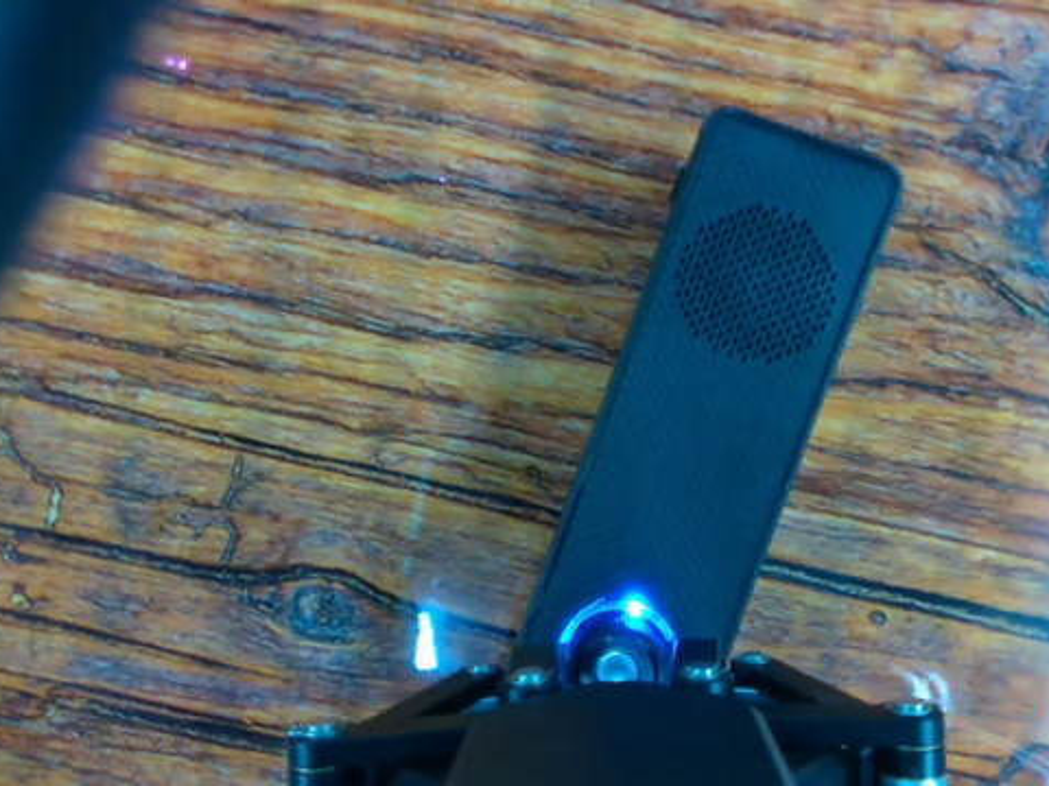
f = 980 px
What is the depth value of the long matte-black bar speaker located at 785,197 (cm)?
Looking through the camera, the long matte-black bar speaker located at 785,197 is about 27.7 cm away.
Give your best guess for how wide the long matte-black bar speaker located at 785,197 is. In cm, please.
The real width of the long matte-black bar speaker located at 785,197 is roughly 5.9 cm.
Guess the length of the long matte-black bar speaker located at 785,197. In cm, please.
At its longest, the long matte-black bar speaker located at 785,197 measures roughly 14.0 cm.
